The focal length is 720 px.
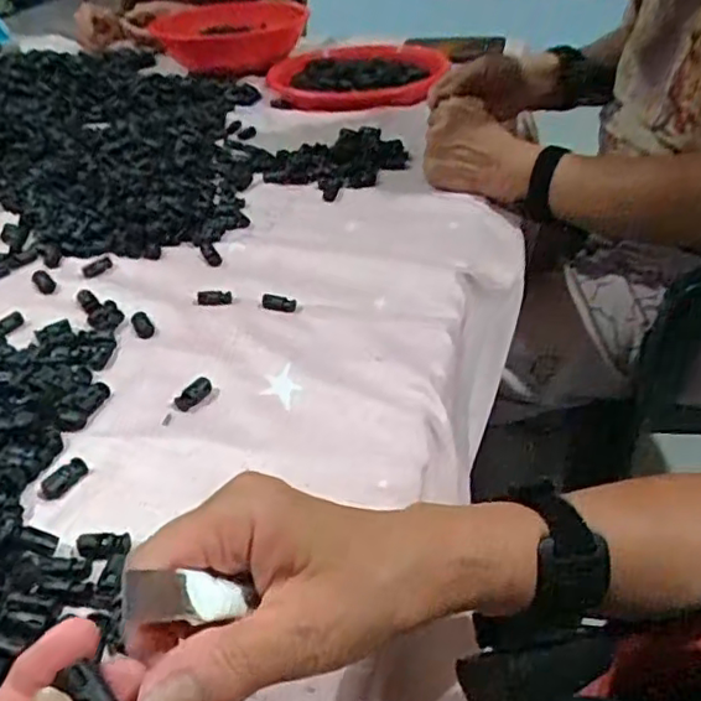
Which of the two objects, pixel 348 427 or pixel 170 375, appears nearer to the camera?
pixel 348 427

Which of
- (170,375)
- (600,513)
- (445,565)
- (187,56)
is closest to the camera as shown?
(445,565)

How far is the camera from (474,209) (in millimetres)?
682

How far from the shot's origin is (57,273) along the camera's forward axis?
0.638 m

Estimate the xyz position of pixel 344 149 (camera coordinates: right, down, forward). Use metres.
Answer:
(-0.006, -0.215, 0.772)

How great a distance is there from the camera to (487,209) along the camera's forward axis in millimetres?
681

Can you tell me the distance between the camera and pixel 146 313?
1.866 ft

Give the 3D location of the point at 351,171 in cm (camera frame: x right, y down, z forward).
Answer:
(0.1, -19.0, 76.8)

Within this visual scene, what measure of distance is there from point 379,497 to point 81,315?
30.3 cm

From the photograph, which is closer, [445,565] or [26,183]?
[445,565]

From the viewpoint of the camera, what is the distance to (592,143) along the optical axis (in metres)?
0.896

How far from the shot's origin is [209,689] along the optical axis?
0.213 meters

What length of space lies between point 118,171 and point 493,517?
1.816ft

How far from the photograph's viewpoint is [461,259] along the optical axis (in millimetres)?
606

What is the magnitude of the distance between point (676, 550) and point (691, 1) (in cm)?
62.2

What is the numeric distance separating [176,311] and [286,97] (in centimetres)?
44.7

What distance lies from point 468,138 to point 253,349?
318 millimetres

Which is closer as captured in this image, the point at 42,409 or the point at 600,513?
the point at 600,513

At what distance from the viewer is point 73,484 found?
0.427 metres

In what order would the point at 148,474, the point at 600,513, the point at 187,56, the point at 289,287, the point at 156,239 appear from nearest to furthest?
the point at 600,513 < the point at 148,474 < the point at 289,287 < the point at 156,239 < the point at 187,56

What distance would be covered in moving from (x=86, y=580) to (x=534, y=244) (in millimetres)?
482

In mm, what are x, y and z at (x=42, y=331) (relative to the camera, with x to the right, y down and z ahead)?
(-236, -15, 554)

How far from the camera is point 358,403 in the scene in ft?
1.553
